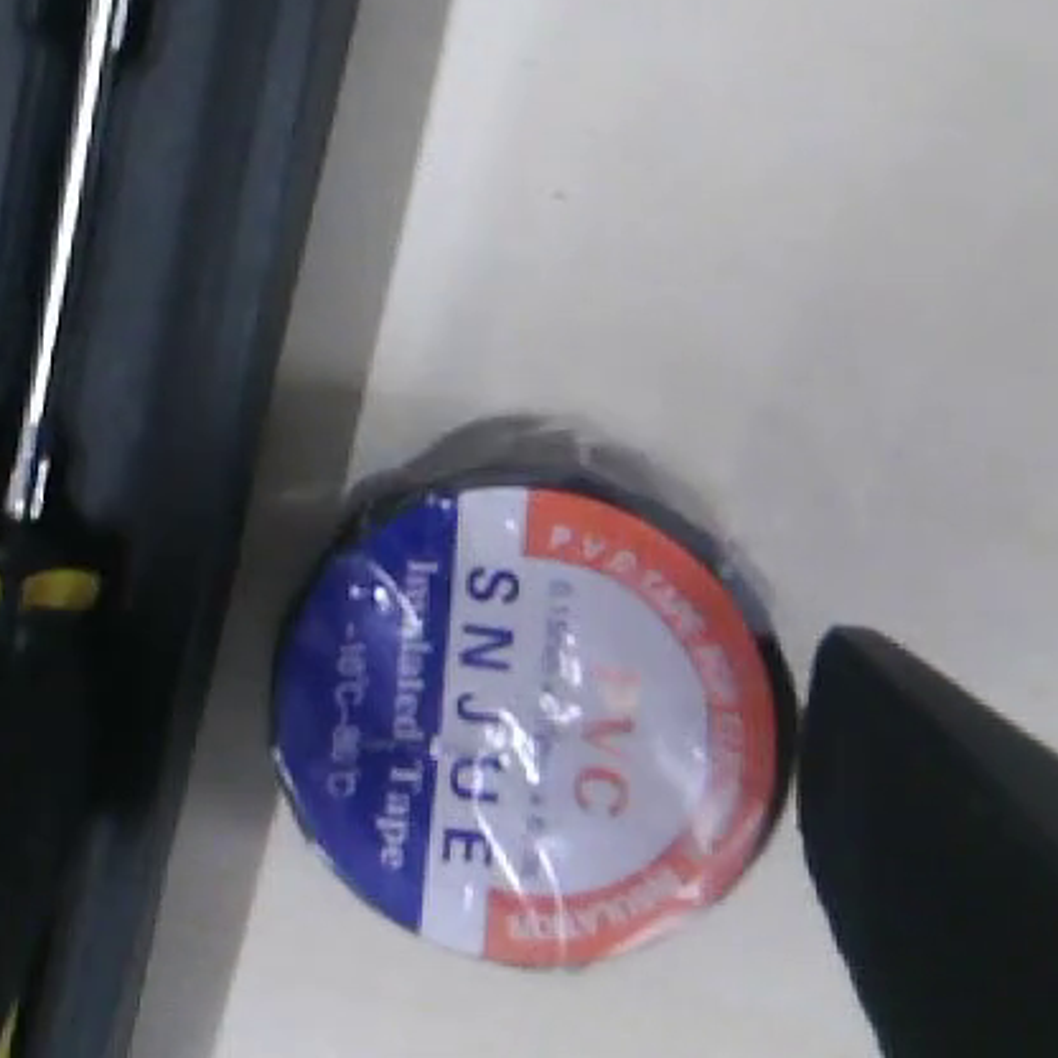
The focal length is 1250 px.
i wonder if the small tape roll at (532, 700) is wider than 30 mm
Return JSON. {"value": true}
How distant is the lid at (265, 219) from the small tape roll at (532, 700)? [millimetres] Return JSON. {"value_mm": 50}
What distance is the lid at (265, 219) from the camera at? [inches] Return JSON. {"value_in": 4.2}
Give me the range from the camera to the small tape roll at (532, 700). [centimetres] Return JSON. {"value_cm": 11.7}
